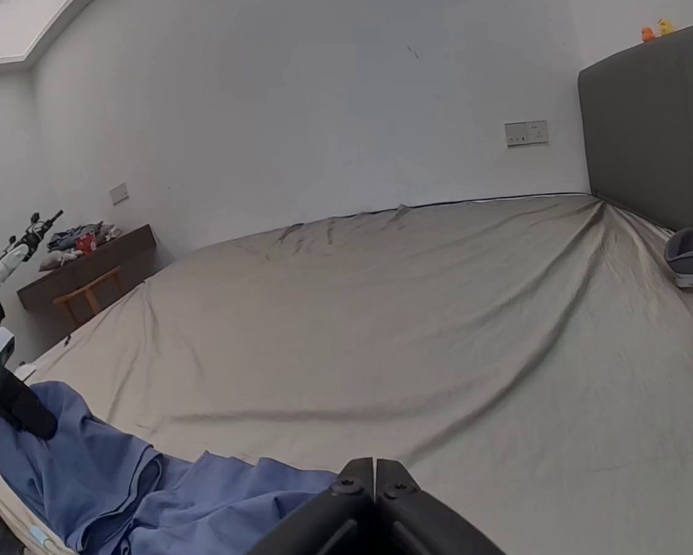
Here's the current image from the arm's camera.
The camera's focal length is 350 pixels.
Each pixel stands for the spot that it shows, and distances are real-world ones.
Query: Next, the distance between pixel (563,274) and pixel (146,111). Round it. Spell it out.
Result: two hundred five centimetres
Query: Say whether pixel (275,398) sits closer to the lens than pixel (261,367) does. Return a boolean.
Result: true
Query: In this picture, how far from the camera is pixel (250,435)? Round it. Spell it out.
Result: thirty-eight centimetres
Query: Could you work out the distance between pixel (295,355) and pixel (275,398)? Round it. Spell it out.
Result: ten centimetres
